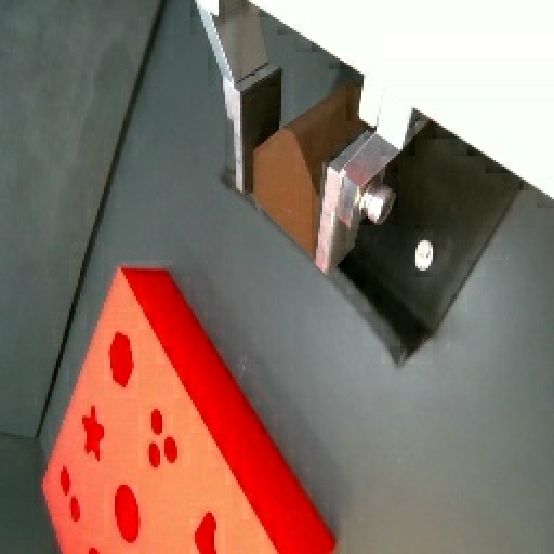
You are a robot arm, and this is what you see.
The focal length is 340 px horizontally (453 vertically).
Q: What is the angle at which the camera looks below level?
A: 58 deg
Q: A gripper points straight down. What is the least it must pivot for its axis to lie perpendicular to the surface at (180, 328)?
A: 89 deg
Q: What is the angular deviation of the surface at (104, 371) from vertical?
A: 88 deg
